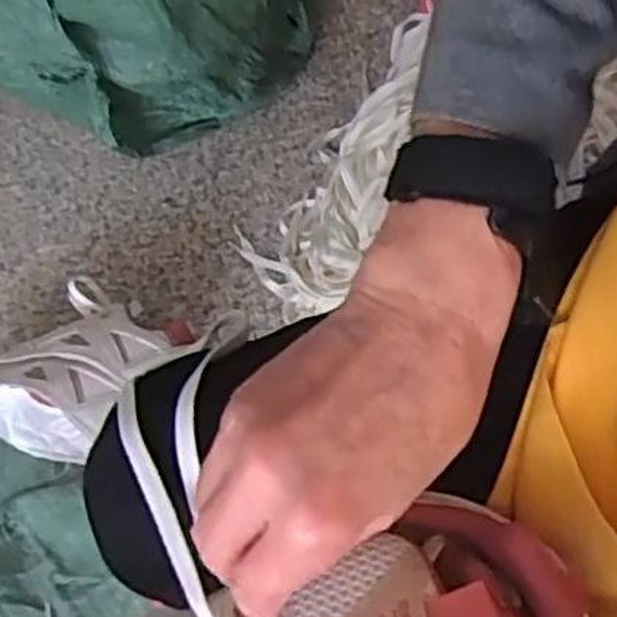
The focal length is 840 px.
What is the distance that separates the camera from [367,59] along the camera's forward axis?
86.4 centimetres

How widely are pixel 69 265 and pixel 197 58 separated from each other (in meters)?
0.294

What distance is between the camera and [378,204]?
697 mm

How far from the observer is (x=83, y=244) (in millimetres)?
880

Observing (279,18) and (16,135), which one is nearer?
(279,18)

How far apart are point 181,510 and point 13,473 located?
51.6 centimetres

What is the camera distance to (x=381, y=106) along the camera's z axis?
2.355 feet

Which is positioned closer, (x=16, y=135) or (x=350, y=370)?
(x=350, y=370)

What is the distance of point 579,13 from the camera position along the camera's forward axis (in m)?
0.295

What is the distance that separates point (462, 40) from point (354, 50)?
1.971 feet

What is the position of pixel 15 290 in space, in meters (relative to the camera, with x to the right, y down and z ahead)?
(-0.296, -0.023, 0.878)

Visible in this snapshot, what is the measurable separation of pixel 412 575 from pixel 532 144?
162mm

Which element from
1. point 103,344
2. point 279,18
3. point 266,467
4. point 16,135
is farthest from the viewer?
point 16,135

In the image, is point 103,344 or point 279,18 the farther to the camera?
point 279,18

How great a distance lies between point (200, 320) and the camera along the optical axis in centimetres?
83.5

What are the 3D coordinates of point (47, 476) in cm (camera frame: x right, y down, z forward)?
(-23.3, 14.8, 79.7)

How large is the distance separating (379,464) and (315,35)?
67.6 cm

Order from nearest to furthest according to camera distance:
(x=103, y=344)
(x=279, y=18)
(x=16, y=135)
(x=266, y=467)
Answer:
(x=266, y=467)
(x=103, y=344)
(x=279, y=18)
(x=16, y=135)

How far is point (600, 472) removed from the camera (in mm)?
345

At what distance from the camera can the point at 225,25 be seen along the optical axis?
688 millimetres

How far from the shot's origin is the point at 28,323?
86.3cm

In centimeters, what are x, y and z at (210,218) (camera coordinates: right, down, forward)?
(-9.9, -9.6, 86.5)

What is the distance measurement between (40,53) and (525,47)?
50.0 cm
